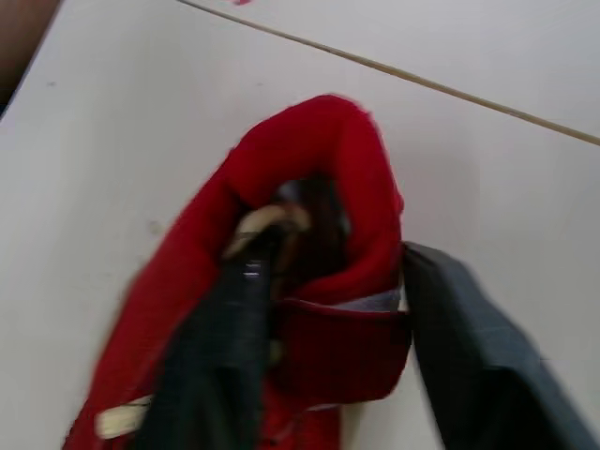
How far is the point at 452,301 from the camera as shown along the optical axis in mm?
67

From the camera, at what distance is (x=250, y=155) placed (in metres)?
0.094

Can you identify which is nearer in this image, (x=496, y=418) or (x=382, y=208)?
(x=496, y=418)

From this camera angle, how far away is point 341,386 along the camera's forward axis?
0.266 ft

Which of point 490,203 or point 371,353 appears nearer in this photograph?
point 371,353

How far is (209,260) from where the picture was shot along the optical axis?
3.63 inches

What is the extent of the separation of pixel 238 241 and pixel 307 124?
1.31 inches

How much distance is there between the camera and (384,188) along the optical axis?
86 millimetres

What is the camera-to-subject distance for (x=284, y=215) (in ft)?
0.309

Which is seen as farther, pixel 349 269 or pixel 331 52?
pixel 331 52

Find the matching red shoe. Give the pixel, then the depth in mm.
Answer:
[329,170], 94 mm

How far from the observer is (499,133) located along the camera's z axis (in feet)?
0.392

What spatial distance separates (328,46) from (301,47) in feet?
0.033

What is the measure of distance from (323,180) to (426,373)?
52 millimetres

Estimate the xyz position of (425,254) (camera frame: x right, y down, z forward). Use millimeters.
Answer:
(27, 6, 82)

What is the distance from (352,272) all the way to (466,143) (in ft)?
0.215

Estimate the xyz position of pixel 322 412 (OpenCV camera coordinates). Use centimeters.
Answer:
(0.5, 4.7, 9.4)

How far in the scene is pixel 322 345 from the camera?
0.263 feet
